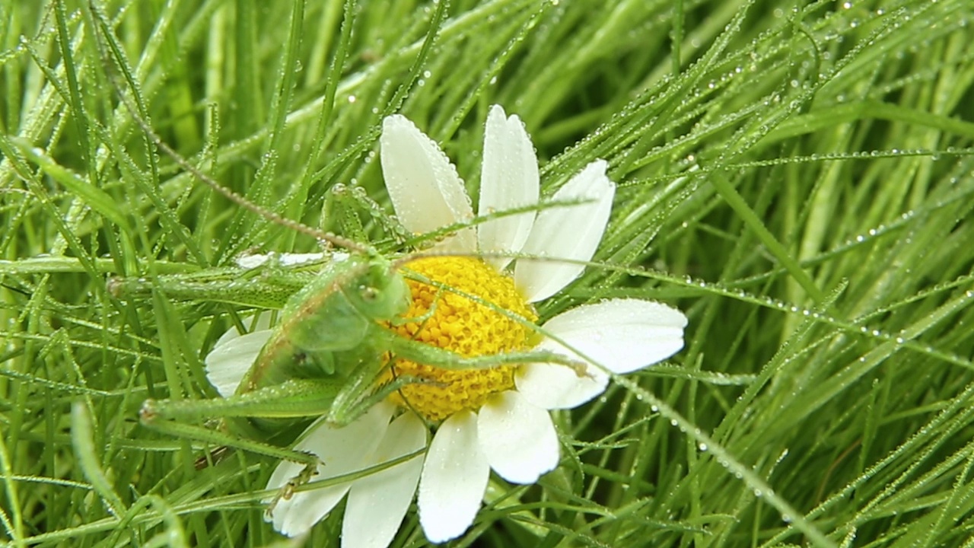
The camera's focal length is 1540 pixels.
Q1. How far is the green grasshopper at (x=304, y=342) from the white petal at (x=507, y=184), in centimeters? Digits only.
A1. 1.6

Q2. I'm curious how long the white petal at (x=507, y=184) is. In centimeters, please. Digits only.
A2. 1.0

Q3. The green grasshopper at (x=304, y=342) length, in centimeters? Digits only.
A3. 2.8

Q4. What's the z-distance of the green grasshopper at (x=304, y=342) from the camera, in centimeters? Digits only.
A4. 9.1

